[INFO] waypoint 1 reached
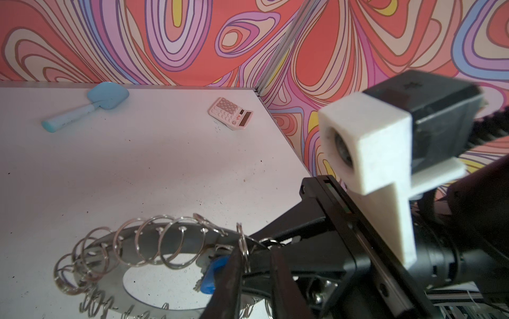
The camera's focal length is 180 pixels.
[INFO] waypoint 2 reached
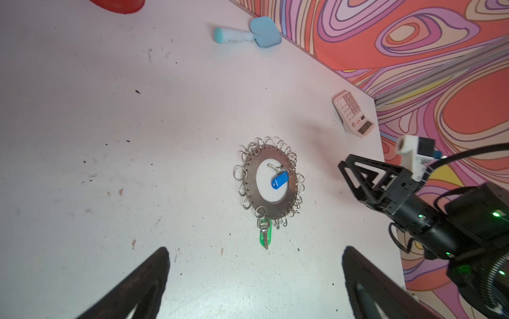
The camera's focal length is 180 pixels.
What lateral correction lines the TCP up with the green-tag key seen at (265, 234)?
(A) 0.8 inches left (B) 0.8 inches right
(B)
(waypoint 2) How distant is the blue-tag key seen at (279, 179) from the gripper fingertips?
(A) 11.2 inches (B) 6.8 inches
(A)
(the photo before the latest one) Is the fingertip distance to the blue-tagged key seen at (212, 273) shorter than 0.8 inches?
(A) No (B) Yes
(A)
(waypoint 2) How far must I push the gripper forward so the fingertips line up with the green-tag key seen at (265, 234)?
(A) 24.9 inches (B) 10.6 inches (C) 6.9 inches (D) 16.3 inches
(C)
